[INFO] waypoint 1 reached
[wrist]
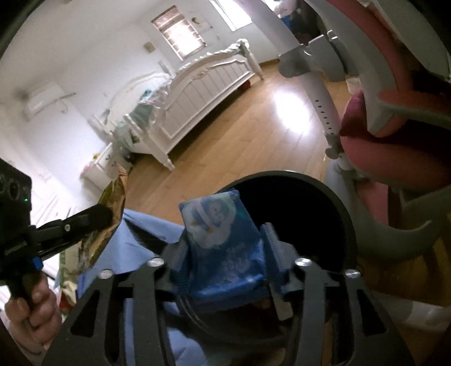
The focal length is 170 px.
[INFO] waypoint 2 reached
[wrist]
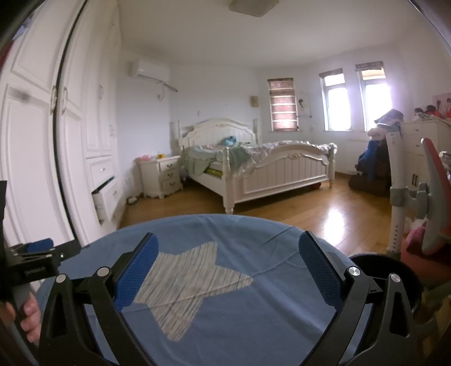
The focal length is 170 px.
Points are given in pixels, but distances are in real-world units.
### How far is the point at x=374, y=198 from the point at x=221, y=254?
101.1in

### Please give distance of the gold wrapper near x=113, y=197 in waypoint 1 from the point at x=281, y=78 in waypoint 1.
94.5in

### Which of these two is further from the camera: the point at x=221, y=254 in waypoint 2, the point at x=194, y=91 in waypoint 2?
the point at x=194, y=91 in waypoint 2

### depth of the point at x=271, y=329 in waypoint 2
5.7in

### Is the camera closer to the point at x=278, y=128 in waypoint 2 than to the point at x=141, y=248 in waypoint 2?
nope

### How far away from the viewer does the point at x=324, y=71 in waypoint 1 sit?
9.5in

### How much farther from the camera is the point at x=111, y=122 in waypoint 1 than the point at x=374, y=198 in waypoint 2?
33.2in

